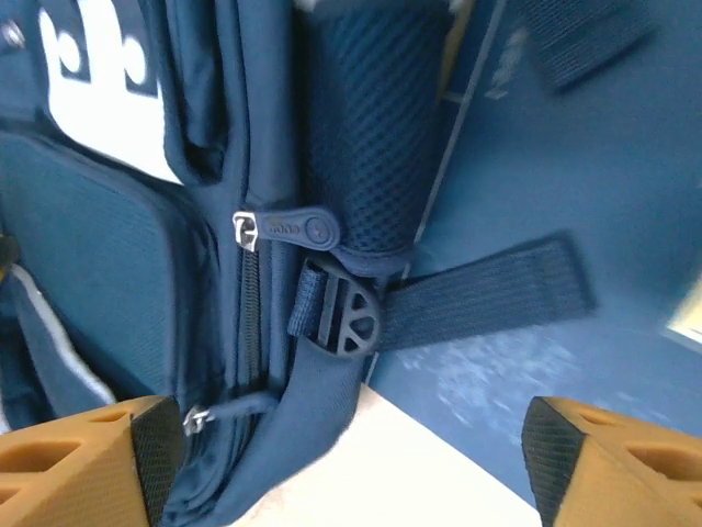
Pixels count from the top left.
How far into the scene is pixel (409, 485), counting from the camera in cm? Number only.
18.0

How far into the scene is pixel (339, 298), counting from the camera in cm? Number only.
14.2

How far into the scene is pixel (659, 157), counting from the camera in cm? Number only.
11.1

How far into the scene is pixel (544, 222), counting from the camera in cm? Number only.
13.0

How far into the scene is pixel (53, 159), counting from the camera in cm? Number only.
20.6

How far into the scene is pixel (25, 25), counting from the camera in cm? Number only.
18.9

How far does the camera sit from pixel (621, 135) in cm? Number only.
11.5

